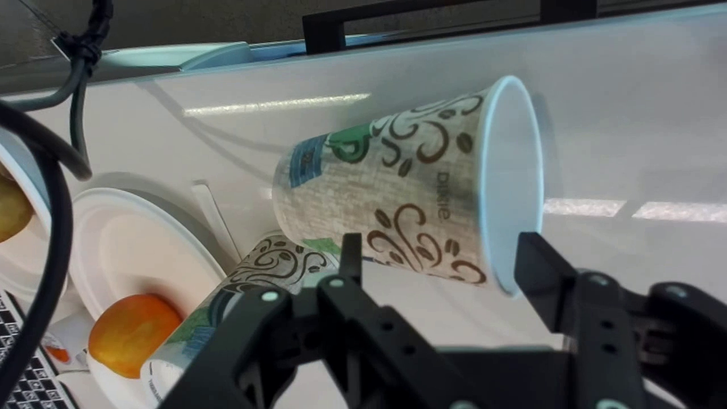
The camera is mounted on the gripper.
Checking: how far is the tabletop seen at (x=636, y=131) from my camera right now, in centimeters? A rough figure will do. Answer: It's about 19 centimeters away.
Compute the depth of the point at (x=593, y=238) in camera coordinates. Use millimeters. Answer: Maybe 215 millimeters.
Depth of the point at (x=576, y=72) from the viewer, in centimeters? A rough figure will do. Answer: Roughly 18 centimeters.
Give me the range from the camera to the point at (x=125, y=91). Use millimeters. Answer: Roughly 304 millimeters from the viewpoint.
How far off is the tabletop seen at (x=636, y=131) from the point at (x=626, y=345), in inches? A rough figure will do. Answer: It's about 5 inches.
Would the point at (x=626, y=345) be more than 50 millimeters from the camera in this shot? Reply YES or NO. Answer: YES
